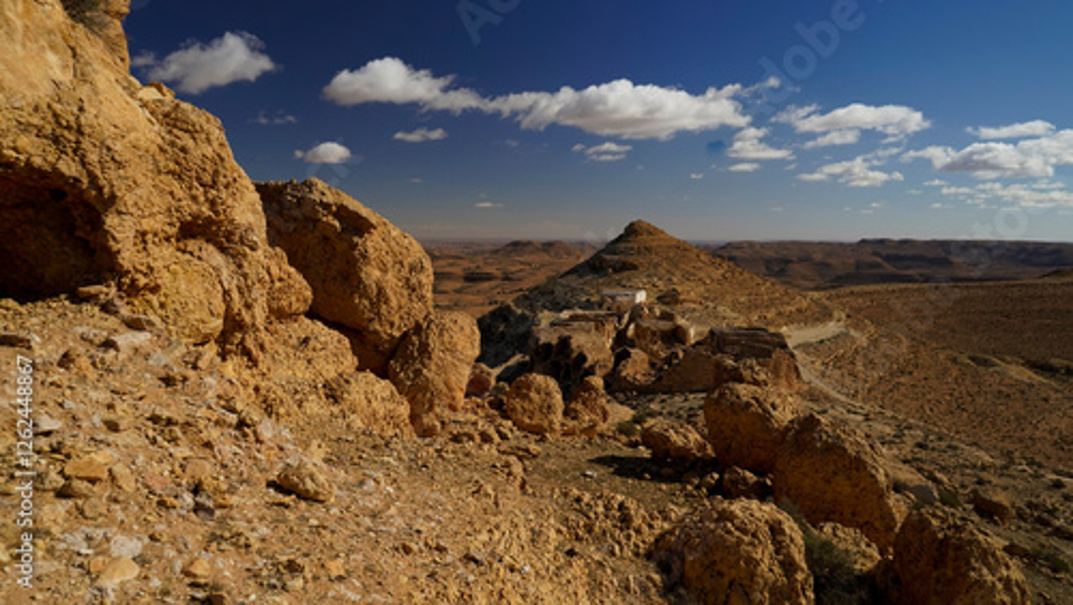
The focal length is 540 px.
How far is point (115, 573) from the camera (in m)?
2.521
